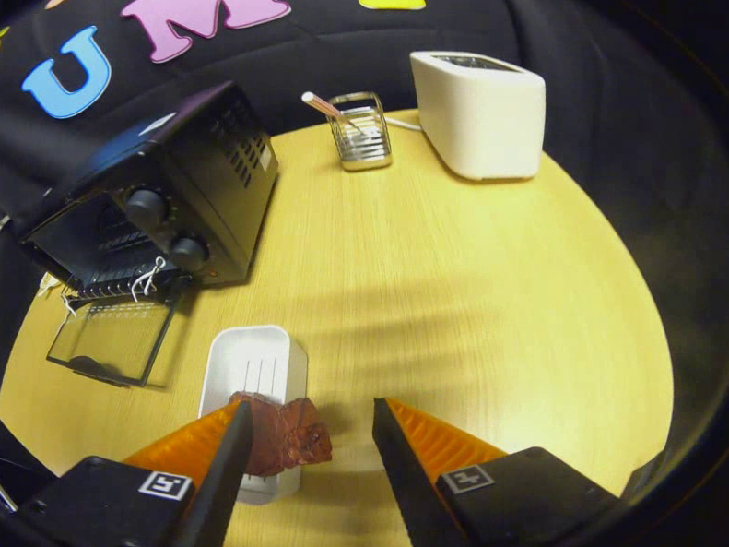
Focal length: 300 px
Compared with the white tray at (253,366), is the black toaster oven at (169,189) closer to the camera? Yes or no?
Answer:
Yes
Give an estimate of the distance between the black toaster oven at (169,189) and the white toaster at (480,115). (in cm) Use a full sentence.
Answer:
The white toaster at (480,115) lies at a distance from the black toaster oven at (169,189) of about 30 cm.
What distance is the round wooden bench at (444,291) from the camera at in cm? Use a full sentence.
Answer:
From the viewpoint of this photo, the round wooden bench at (444,291) is 26 cm away.
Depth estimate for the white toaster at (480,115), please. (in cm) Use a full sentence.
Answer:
In this image, the depth of the white toaster at (480,115) is roughly 25 cm.
